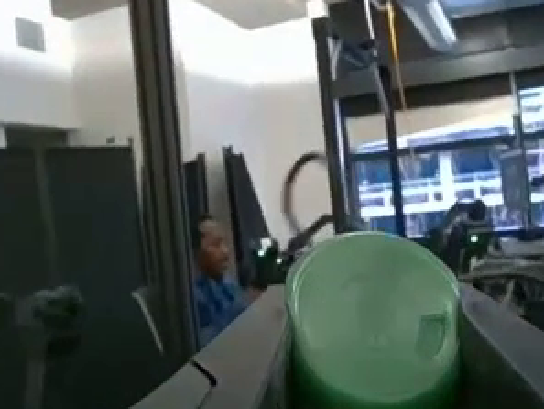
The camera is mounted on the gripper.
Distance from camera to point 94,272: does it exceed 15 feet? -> no
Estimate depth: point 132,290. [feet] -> 11.0
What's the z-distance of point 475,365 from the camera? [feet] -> 0.3
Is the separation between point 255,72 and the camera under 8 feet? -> no
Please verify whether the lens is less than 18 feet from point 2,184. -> yes
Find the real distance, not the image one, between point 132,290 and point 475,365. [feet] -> 11.2
